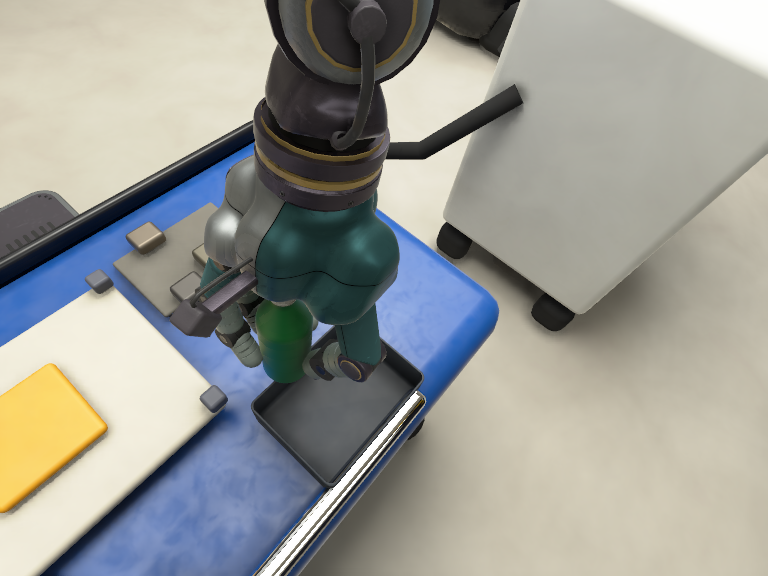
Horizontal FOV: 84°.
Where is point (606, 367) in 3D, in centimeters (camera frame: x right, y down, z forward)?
(78.6, 28.1, 150.8)

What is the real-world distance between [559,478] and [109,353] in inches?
49.50

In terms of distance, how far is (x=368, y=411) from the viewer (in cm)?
57.9

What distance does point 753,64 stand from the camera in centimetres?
73.0

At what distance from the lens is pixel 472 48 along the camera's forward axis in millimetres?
2461

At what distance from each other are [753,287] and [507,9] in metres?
1.764

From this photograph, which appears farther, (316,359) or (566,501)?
(566,501)

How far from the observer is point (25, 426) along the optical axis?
48.1 cm

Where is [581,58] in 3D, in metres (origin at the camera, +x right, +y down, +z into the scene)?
(0.415, -0.482, 0.895)

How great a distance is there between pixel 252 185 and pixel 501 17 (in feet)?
8.122

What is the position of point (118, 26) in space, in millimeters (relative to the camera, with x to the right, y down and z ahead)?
(-1340, -1319, 2152)

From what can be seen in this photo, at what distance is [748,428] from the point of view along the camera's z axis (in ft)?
4.778

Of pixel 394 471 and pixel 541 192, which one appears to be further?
pixel 394 471

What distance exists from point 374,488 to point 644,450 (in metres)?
0.879

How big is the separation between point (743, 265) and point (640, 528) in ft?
4.212

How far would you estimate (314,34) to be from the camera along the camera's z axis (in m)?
0.182

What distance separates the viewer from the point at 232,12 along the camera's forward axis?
92.23 inches

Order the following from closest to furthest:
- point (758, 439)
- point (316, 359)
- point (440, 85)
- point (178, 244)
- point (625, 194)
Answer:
point (316, 359)
point (178, 244)
point (625, 194)
point (758, 439)
point (440, 85)

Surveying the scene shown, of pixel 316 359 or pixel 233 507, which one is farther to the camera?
pixel 233 507

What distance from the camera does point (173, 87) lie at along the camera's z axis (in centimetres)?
197.1

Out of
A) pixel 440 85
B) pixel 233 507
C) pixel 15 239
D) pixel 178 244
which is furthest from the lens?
pixel 440 85

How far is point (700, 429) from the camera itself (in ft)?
4.699

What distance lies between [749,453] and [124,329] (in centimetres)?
183.5
